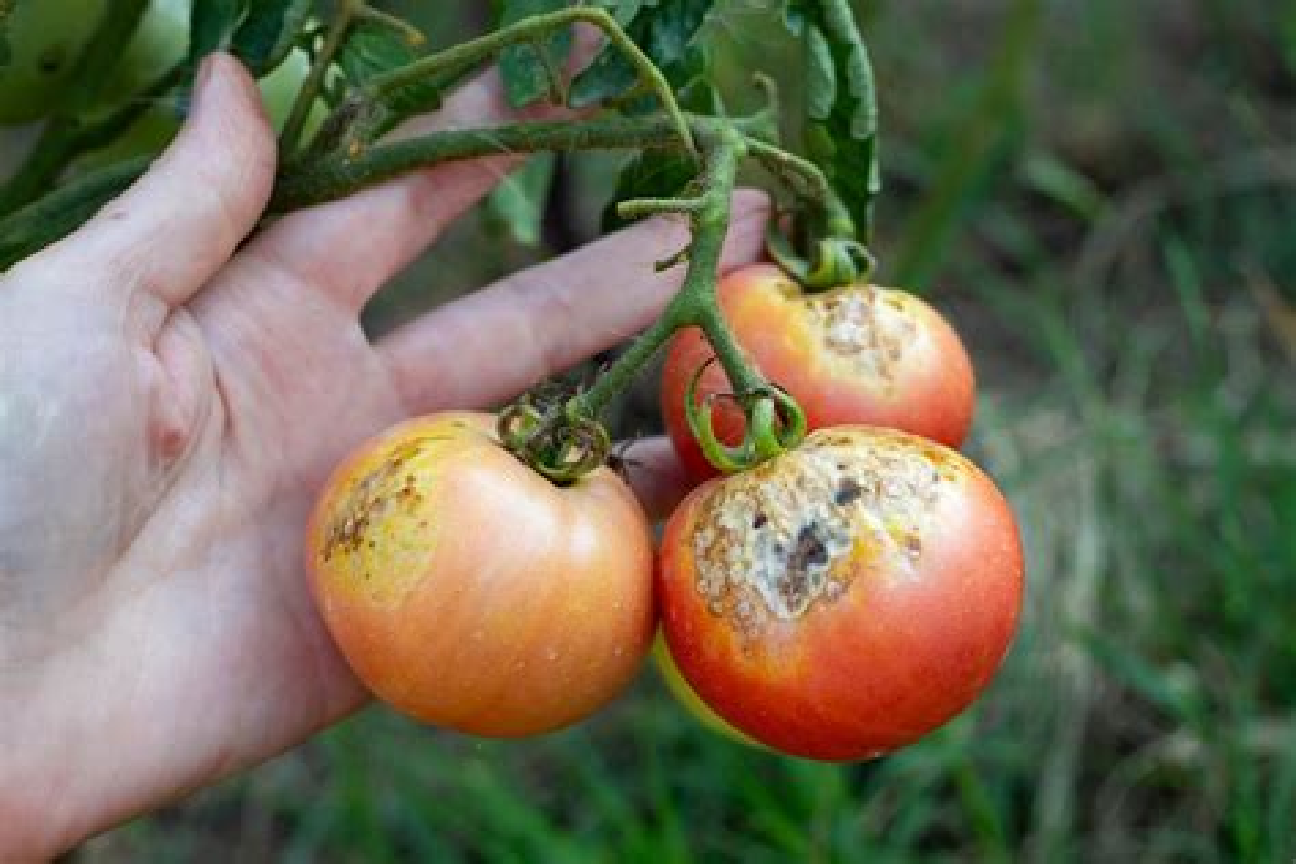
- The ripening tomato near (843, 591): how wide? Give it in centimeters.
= 7.0
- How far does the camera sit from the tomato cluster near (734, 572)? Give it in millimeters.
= 552
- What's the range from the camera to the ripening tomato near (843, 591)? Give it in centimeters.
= 54.2
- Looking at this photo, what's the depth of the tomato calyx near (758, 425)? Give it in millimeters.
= 555
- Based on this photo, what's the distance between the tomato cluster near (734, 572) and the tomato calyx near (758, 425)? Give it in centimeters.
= 2.9
